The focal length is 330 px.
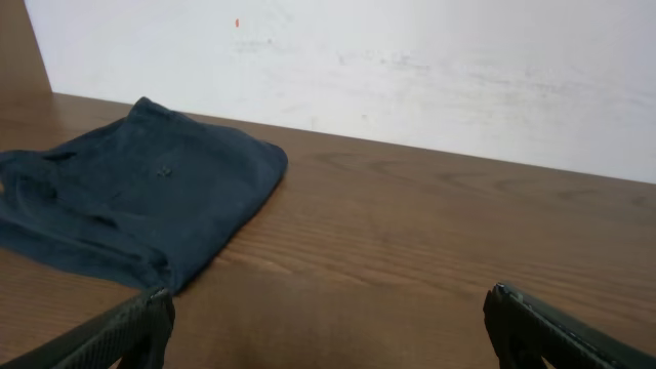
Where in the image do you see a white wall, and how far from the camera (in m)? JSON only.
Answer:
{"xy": [410, 62], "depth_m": 0.543}

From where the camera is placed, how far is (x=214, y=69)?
57.1 centimetres

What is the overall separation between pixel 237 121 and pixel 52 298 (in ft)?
1.332

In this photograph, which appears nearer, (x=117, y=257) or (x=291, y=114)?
(x=117, y=257)

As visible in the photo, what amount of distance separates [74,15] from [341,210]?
0.553 metres

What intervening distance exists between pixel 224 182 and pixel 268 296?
145mm

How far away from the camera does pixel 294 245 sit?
0.351 m

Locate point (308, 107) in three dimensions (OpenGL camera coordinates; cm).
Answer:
(-3.9, 13.9, -59.3)

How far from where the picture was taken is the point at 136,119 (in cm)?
44.1

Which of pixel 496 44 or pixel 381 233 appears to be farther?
pixel 496 44

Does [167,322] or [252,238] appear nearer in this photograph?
[167,322]

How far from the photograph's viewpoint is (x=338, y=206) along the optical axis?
424 mm

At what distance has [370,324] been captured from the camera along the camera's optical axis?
0.281m

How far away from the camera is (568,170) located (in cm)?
61.8

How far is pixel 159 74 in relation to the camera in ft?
1.909

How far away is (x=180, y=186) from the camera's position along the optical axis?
356 millimetres

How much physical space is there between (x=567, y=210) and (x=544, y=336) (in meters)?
0.521

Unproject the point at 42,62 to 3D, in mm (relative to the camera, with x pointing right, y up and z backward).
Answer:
(-513, 220, -588)
